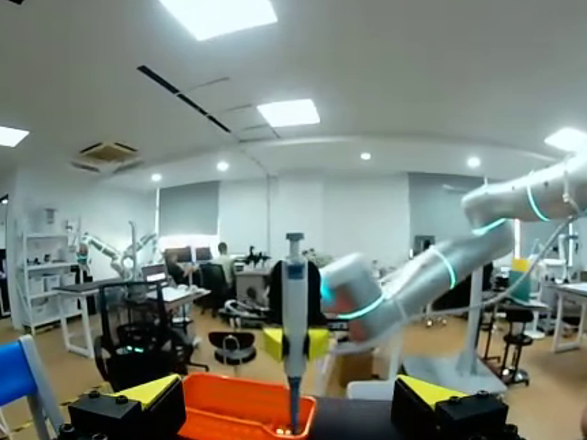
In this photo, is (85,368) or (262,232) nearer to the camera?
(85,368)

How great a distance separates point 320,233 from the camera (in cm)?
526.1

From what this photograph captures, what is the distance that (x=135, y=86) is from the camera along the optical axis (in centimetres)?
214.7

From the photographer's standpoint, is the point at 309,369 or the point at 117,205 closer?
the point at 309,369

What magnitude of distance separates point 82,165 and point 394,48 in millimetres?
4440

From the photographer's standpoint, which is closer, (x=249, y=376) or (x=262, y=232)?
(x=249, y=376)

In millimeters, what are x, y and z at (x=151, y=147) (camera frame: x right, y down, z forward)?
(-2017, -1127, 3769)

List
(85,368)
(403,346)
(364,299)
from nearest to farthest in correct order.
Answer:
(364,299) < (85,368) < (403,346)

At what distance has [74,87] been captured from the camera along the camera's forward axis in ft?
5.96

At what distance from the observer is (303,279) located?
27.0cm

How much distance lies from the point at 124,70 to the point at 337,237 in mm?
4311

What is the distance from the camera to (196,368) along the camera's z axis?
2317 millimetres

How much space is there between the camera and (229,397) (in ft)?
1.78

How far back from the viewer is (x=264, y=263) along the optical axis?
4.99m

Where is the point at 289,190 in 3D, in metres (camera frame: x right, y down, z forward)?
(-0.074, -0.571, 5.474)

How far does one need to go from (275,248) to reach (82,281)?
11.776ft

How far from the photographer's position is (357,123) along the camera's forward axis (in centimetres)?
343.5

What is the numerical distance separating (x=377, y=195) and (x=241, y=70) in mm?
3676

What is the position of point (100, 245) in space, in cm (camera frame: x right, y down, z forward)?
(-185.9, 16.8, 233.8)

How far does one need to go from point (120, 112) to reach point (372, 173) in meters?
4.28

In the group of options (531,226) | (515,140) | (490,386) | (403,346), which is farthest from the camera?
(531,226)

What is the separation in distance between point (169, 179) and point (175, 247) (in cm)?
151.4

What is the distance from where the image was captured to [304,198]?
5395mm
